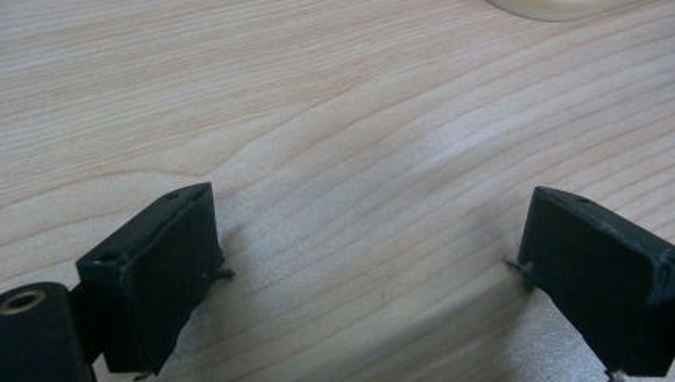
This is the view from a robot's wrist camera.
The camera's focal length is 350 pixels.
The 3D distance between the surface at (109, 177) and the surface at (266, 144) comes to 6 centimetres.
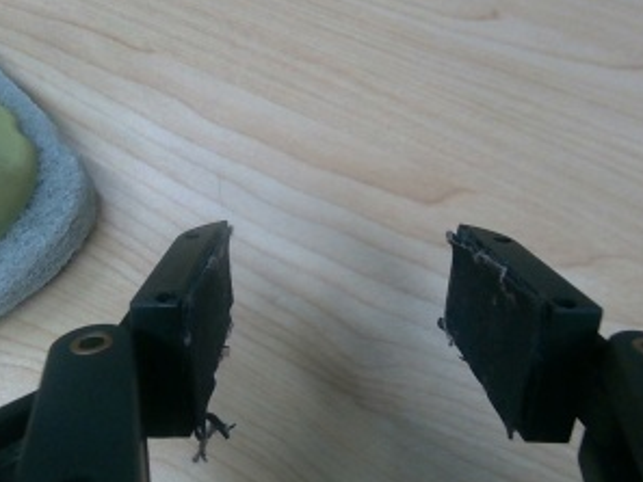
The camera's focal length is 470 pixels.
The 3D distance between the surface at (265, 351) and the surface at (66, 139) comes to 11 centimetres.
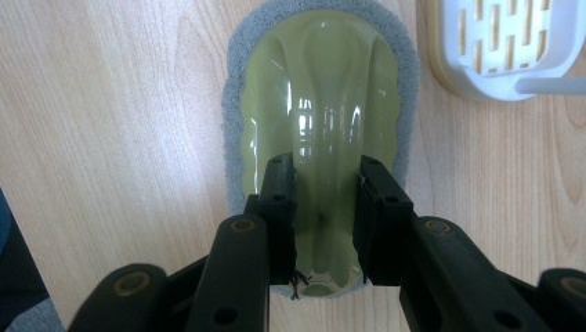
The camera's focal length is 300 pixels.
The 3D distance between the surface at (372, 210) and the surface at (76, 277) comes to 20 centimetres.
